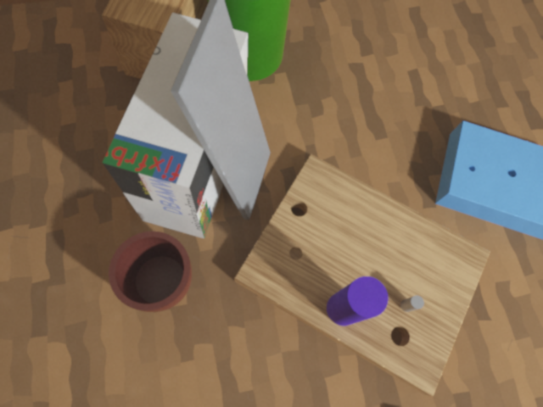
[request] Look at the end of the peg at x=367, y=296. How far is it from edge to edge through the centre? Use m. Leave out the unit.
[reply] 0.02
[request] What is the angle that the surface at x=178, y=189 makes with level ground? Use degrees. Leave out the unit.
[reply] 90
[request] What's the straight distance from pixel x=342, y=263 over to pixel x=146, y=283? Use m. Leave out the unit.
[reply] 0.13
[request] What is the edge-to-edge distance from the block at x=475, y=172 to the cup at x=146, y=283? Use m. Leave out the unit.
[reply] 0.18
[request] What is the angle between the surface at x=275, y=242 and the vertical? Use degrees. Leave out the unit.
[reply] 90
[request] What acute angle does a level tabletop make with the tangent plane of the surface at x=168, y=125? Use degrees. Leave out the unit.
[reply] 0
